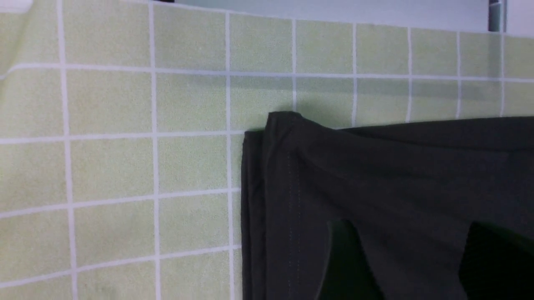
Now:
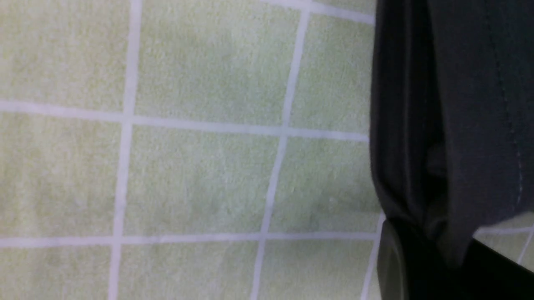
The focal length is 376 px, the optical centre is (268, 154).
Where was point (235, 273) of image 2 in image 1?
out of view
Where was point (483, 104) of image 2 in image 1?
out of view
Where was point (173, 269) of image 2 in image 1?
out of view
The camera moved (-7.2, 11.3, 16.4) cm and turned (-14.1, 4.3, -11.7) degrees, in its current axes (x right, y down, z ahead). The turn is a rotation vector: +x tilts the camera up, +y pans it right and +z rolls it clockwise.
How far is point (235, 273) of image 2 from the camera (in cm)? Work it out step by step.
Match in image 1: out of view, so can't triangulate
Depth ≈ 13.1 cm
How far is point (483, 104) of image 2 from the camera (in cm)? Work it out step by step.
Match in image 1: out of view, so can't triangulate
Depth ≈ 10.6 cm
